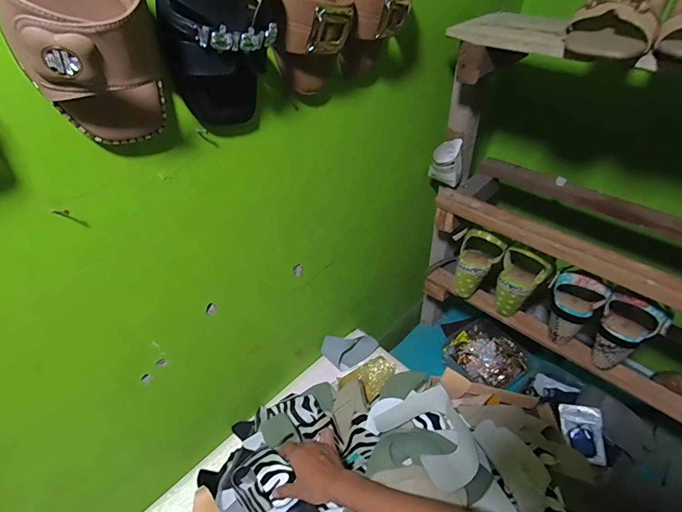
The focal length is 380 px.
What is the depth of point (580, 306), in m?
0.609
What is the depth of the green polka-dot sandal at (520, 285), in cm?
69.7
